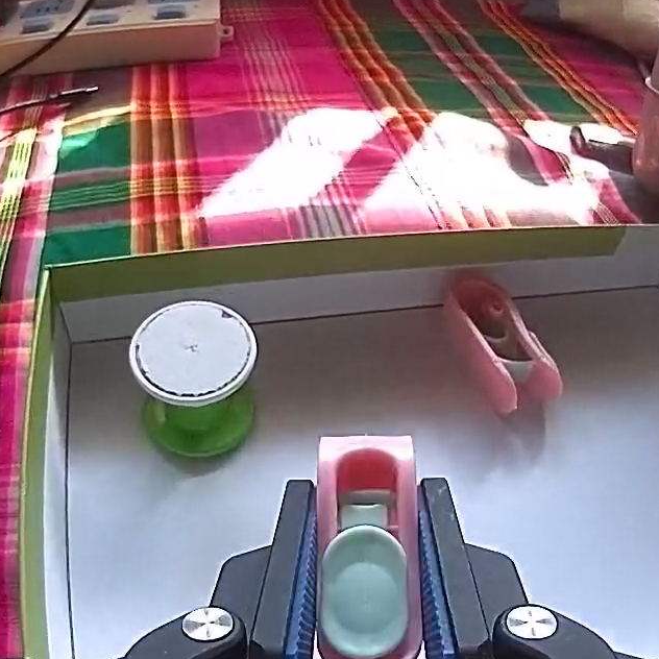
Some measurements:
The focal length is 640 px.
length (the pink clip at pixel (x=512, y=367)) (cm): 5
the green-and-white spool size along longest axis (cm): 4
